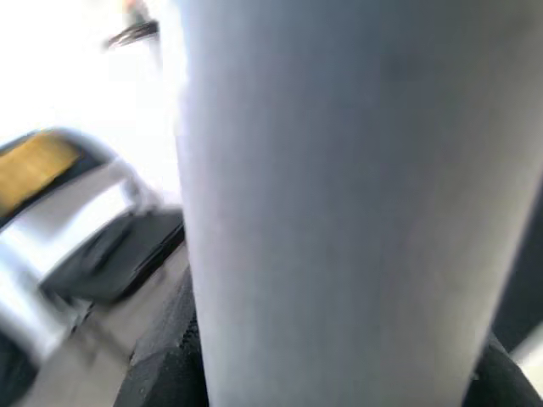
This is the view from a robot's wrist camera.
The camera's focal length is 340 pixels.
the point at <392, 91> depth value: 42 mm
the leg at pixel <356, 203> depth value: 47 mm
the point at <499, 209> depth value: 48 mm
